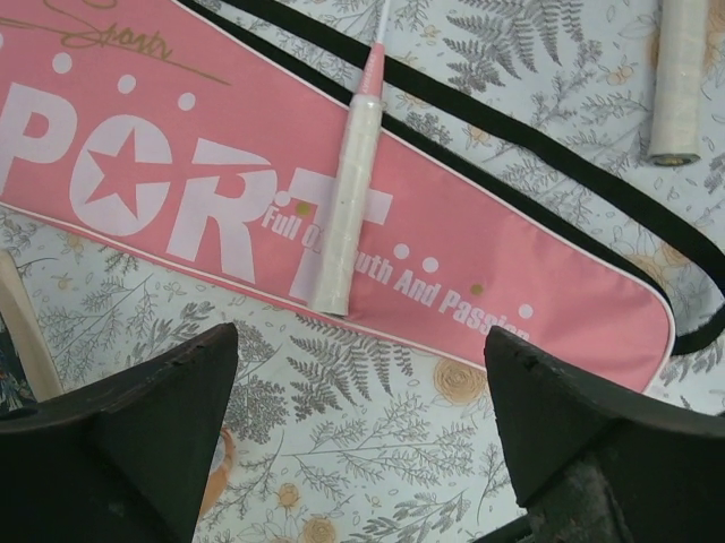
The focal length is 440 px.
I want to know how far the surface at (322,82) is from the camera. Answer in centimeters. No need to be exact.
It's roughly 36 centimeters from the lens.

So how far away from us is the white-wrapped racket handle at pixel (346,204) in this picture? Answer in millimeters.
Somewhere near 324 millimeters.

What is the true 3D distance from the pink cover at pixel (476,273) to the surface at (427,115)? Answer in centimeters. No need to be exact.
Around 13 centimeters.

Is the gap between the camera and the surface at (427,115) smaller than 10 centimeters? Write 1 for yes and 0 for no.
0

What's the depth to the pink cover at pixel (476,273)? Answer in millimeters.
The camera is 322 millimeters from the pink cover at pixel (476,273).

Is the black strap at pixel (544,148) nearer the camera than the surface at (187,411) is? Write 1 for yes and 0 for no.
0

